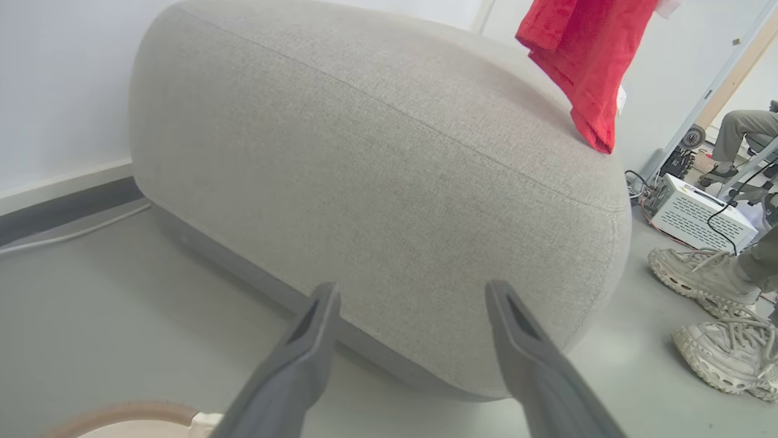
1. Suppose the picture is rotated 270 degrees clockwise. Is the garment at 583,26 then in the top or bottom half? Format: JSON
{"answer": "top"}
2. If the camera swivels sideways, in which direction, right or left, does the garment at 583,26 get centred before it is lost? Format: JSON
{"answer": "right"}
3. The shoe would fall on which page of a book spread, left or right, if the image is printed mirrored? Format: JSON
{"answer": "left"}
4. Should someone behind the camera, looking the same way, grab the shoe with their left or right hand to avoid reaching across their body? Format: JSON
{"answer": "right"}
